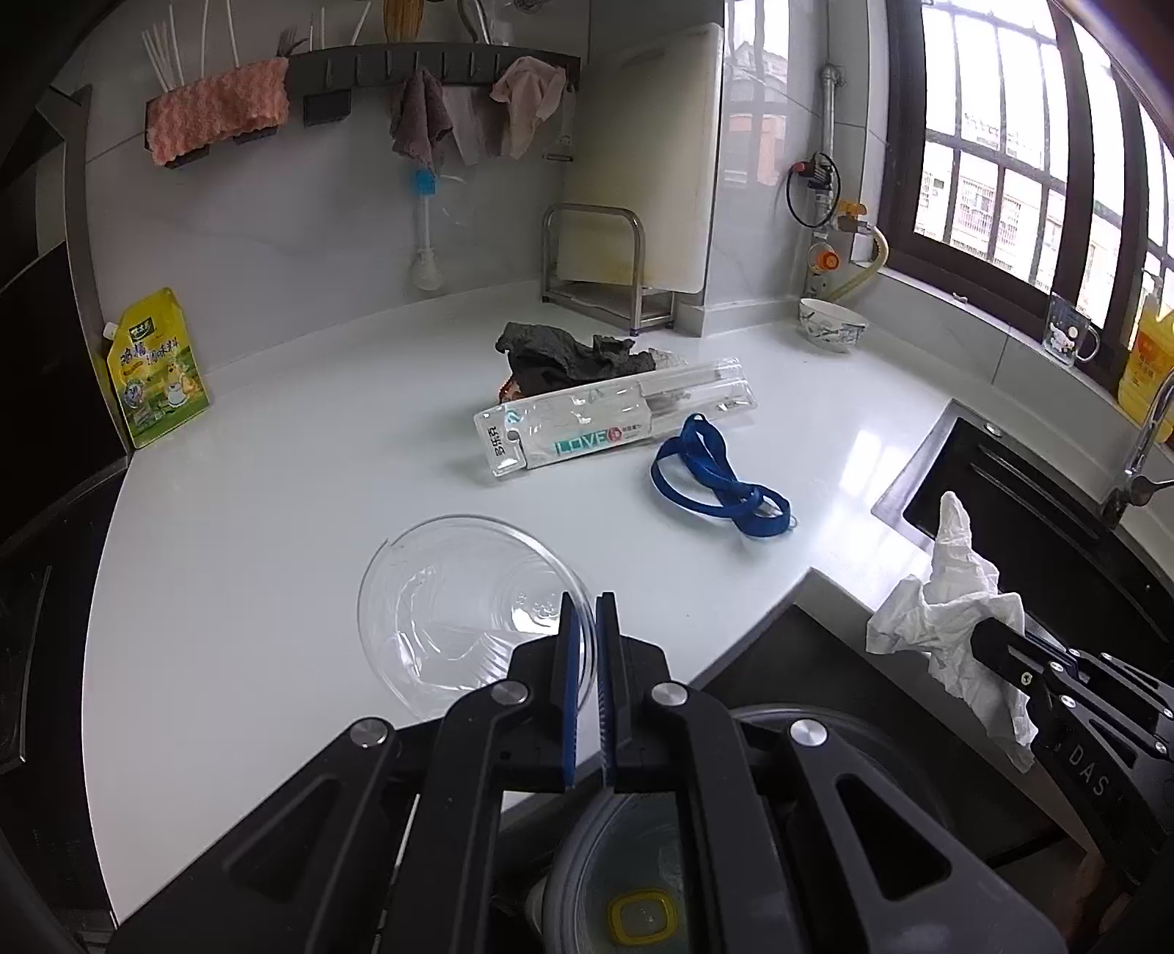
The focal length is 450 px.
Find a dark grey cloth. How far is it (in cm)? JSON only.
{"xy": [548, 359], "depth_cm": 35.0}
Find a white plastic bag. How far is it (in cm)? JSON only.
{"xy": [931, 617], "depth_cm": 13.0}
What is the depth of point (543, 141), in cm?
50.5
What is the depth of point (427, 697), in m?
0.14
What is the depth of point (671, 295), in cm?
57.7
